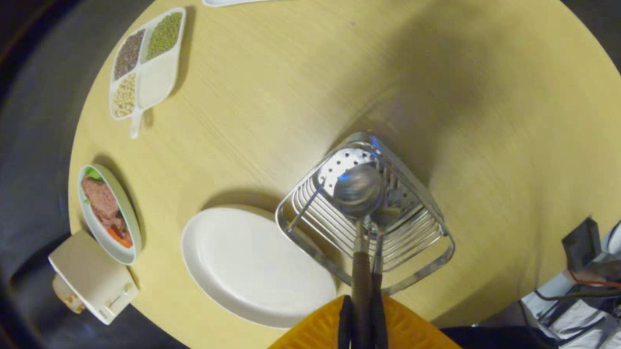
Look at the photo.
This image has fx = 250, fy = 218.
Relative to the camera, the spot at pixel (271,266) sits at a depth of 28.1 centimeters.
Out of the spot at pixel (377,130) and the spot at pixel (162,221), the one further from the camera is the spot at pixel (162,221).
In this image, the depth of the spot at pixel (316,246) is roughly 24.5 centimeters.
